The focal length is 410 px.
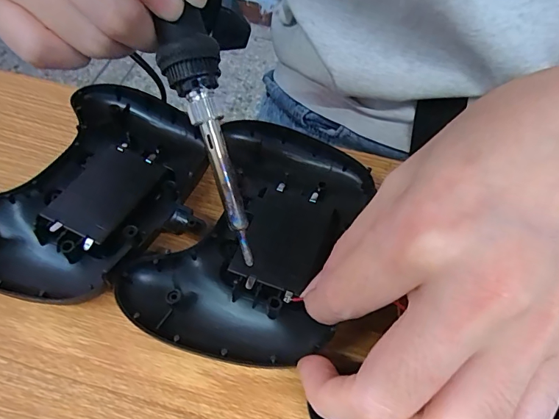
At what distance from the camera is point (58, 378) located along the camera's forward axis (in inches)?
6.37

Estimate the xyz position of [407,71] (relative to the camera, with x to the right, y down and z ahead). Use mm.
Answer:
(82, -89, 264)

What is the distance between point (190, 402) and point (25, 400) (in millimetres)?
62

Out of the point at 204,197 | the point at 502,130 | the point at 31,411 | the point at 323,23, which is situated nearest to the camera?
the point at 502,130

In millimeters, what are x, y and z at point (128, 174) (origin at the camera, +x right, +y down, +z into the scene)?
(-76, -18, 208)

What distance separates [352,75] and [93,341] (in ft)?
0.725

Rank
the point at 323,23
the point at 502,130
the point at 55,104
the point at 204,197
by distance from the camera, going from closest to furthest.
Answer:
the point at 502,130, the point at 204,197, the point at 55,104, the point at 323,23

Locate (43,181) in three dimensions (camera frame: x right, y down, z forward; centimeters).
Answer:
(-11.2, -1.3, 19.7)

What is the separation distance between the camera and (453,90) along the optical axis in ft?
0.827

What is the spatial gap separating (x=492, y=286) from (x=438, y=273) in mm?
12

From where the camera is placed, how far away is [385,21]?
0.258 metres

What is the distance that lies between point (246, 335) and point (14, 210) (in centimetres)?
12.3

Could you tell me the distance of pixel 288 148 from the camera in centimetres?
23.0

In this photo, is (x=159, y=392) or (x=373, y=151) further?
(x=373, y=151)

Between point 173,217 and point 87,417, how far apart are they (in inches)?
3.44

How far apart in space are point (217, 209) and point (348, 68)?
0.463 feet

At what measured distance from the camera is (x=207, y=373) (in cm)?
16.6

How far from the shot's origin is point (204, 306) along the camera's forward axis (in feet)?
0.586

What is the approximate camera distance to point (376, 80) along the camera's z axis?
0.893 feet

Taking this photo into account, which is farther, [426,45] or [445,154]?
[426,45]

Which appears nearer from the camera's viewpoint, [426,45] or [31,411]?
[31,411]

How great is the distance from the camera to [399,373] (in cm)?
10.5

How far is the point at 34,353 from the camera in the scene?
0.167 meters
